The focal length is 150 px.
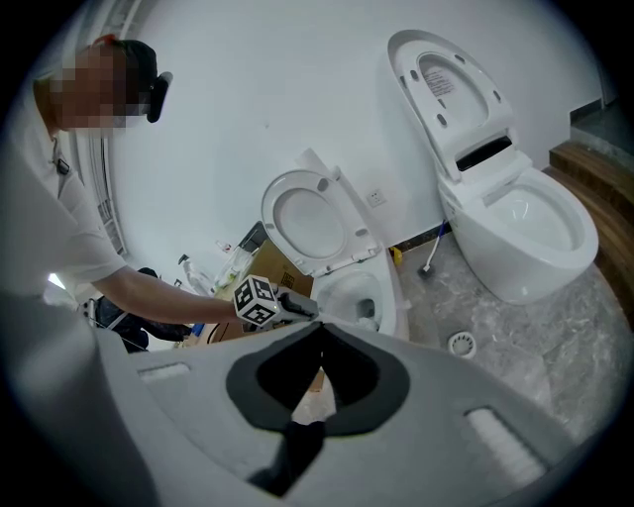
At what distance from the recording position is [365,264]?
56.4cm

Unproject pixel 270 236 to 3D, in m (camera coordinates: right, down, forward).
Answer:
(-0.201, -0.055, 0.589)

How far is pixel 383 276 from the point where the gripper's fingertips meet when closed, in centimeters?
42.7

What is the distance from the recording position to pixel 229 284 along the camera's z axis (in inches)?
30.19

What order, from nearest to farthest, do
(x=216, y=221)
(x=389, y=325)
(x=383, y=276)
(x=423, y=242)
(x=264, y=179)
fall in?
(x=389, y=325), (x=383, y=276), (x=264, y=179), (x=423, y=242), (x=216, y=221)

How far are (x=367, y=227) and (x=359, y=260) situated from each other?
0.151m

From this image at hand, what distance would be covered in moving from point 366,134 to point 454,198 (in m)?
0.439

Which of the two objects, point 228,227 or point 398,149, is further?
point 228,227

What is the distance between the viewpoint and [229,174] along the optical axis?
72.0cm

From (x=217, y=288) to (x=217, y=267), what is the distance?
0.618 meters

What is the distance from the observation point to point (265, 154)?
641 mm

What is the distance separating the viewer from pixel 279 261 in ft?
2.720

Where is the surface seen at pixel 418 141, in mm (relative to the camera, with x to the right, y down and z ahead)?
(433, -481, 506)

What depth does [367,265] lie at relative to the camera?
552 millimetres

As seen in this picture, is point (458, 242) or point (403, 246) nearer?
point (458, 242)

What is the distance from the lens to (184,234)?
1.109m

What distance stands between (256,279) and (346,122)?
2.243 feet

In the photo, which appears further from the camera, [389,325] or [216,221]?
[216,221]

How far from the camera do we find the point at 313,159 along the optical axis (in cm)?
44.7

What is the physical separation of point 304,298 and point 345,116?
712mm

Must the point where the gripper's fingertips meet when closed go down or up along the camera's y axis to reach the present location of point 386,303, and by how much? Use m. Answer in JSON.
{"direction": "down", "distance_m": 0.104}

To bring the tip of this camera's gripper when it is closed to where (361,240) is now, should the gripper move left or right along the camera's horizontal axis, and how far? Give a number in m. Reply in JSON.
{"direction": "right", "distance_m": 0.148}

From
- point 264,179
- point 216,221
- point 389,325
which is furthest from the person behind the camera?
point 216,221

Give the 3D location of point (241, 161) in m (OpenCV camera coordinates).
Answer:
(-0.417, -0.462, 0.669)

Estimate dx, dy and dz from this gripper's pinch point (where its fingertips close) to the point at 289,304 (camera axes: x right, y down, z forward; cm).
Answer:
(-6.8, 8.2, 24.5)

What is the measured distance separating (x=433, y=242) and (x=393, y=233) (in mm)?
268

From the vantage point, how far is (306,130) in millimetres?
555
